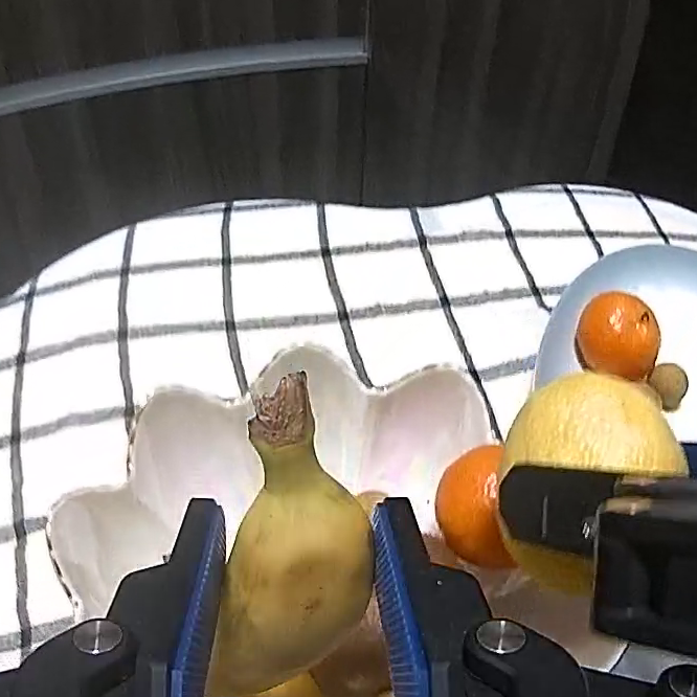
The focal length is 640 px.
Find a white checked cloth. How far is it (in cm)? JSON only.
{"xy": [264, 272], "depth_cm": 38.2}
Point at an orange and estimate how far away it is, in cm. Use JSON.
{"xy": [470, 508], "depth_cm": 20.7}
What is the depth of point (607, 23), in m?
0.755
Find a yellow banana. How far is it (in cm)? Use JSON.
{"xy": [295, 565], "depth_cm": 10.9}
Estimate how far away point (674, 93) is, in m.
0.709
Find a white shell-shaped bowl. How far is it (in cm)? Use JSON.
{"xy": [190, 440], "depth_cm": 25.0}
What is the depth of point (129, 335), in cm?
35.0
